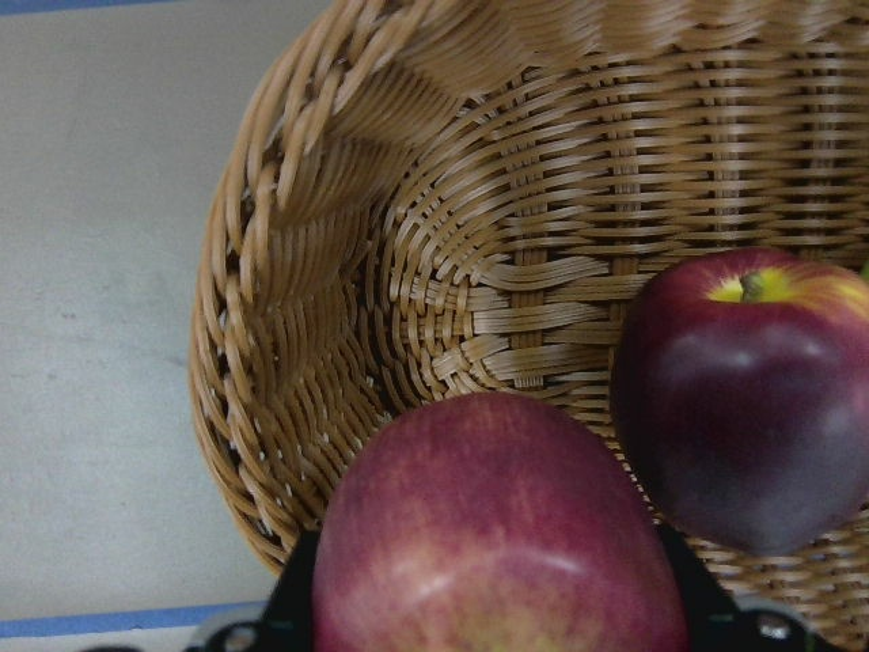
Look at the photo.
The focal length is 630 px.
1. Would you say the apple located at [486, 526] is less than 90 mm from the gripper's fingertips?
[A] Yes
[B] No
[A]
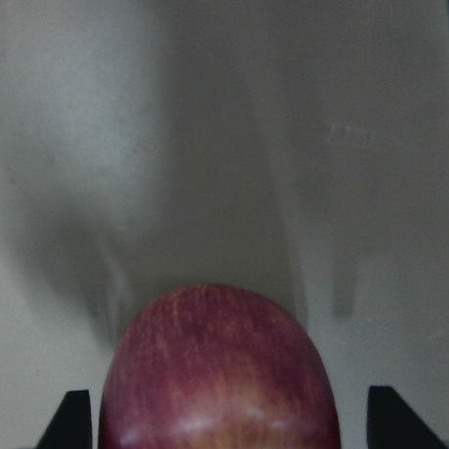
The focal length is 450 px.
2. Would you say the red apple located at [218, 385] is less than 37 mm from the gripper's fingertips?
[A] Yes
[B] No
[B]
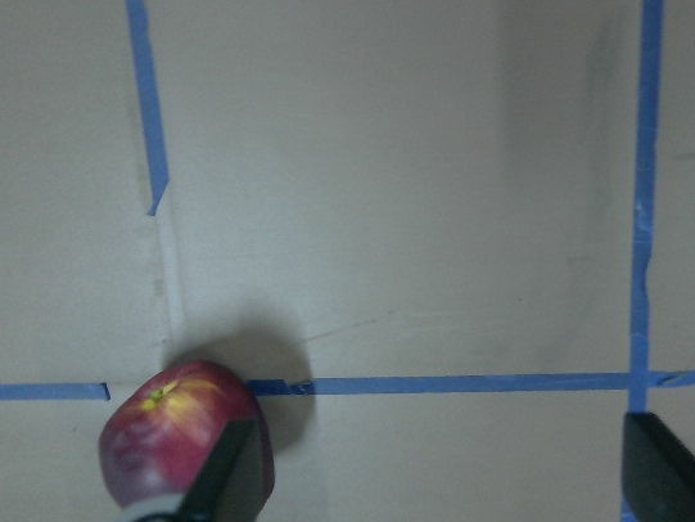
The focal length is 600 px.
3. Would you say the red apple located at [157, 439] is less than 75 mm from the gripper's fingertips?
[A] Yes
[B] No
[B]
